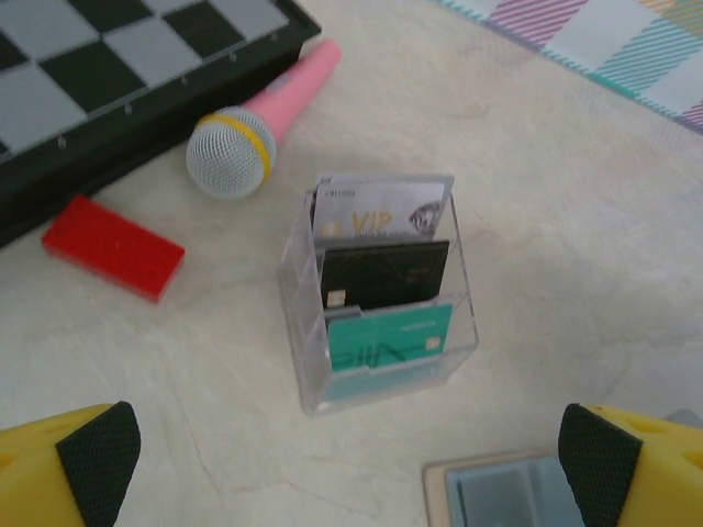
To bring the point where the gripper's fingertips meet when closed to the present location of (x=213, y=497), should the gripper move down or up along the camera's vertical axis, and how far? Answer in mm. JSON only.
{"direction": "down", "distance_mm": 85}

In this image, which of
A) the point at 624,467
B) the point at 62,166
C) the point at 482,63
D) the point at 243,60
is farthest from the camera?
the point at 482,63

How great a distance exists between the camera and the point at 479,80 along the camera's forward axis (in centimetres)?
44.3

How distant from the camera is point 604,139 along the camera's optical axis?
501 millimetres

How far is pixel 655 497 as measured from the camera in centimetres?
6.6

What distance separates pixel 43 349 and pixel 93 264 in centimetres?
4.9

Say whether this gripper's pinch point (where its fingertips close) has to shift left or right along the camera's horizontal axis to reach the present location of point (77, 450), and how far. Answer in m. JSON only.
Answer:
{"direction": "left", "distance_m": 0.047}

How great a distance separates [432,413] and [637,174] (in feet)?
1.359

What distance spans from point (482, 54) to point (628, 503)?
485 millimetres

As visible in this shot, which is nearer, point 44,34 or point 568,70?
point 44,34

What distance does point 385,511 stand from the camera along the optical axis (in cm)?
25.2

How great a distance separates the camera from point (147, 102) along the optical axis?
24.0 centimetres

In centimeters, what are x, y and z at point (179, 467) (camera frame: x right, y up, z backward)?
(-8.5, -10.4, -22.0)

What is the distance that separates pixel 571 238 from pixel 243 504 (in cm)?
36.1

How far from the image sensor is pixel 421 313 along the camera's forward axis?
0.259m

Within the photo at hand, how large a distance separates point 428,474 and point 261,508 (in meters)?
0.105

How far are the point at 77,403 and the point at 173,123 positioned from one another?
164 millimetres

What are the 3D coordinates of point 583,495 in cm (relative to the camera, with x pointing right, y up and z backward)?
(4.8, -4.6, -8.5)

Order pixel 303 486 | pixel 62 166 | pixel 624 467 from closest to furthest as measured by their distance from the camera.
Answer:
pixel 624 467
pixel 62 166
pixel 303 486

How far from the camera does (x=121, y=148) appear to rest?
240 mm

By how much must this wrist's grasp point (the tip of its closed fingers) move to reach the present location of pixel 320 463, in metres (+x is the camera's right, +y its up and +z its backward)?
(-0.015, -0.080, -0.155)

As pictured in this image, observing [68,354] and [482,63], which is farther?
[482,63]

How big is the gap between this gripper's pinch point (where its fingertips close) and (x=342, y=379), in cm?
13.9

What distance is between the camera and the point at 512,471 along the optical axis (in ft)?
0.943

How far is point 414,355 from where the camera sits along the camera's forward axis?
26.9 cm

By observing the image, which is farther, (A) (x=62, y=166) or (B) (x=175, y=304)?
(B) (x=175, y=304)

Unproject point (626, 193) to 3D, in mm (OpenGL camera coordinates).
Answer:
(315, 80, -478)
